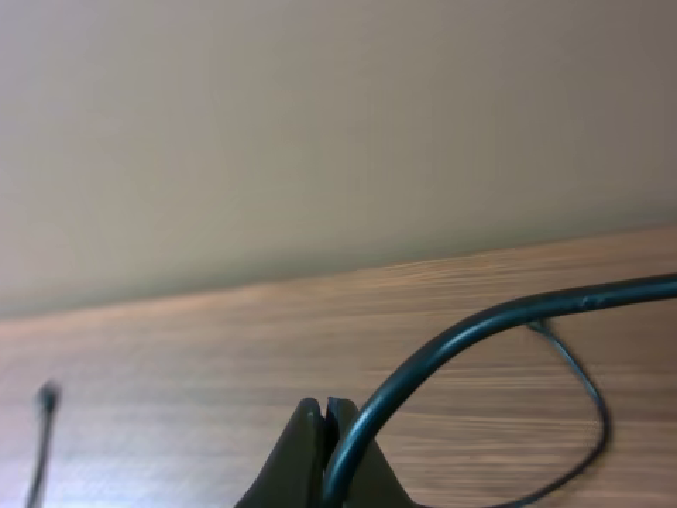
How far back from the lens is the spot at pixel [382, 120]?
The spot at pixel [382, 120] sits about 27.4 cm away.
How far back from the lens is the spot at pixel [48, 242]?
The spot at pixel [48, 242] sits about 37.1 cm away.
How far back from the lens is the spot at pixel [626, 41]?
The spot at pixel [626, 41] sits about 23.4 cm away.
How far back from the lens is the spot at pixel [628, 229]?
The spot at pixel [628, 229] sits about 31.2 cm away.
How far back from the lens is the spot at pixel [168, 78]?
The spot at pixel [168, 78] sits about 26.3 cm away.
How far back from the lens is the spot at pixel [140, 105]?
The spot at pixel [140, 105] sits about 27.7 cm away.
